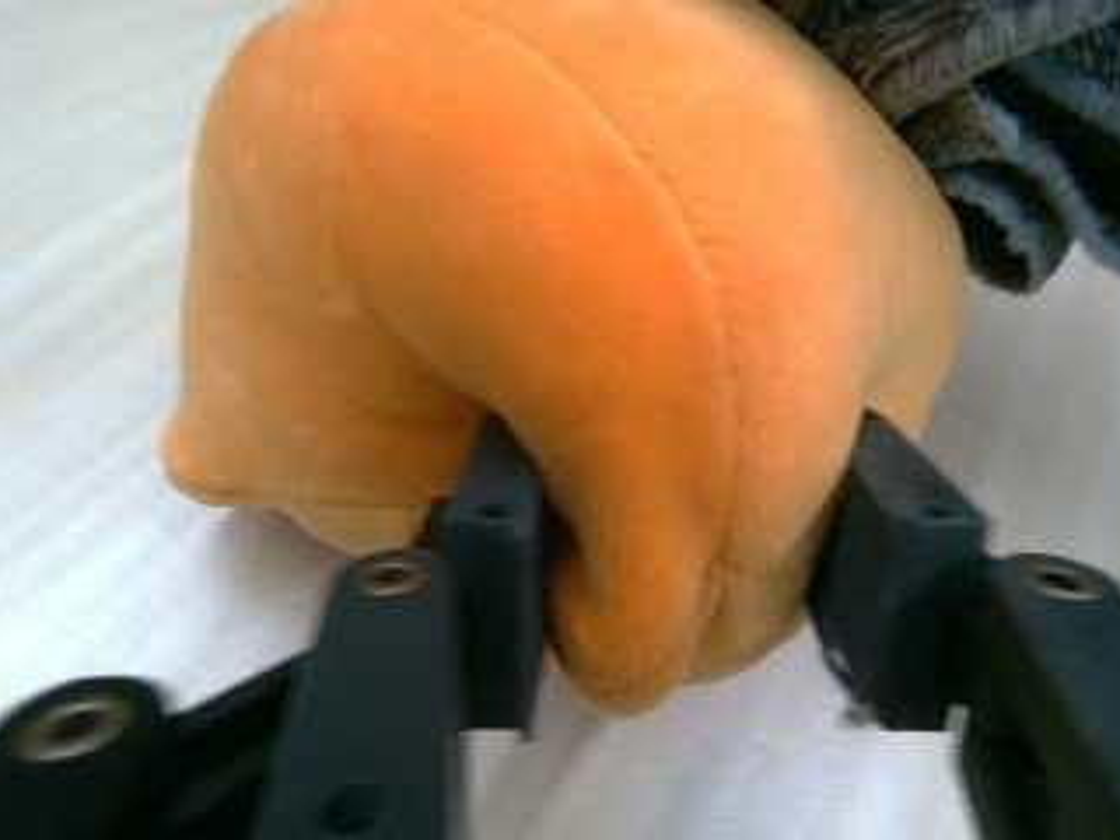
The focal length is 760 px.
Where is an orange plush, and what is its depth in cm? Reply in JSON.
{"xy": [572, 264], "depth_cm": 7.2}
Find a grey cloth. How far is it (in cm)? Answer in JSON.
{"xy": [1058, 141], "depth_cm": 13.3}
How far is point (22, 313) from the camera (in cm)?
16.9
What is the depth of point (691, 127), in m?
0.07
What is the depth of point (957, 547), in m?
0.07
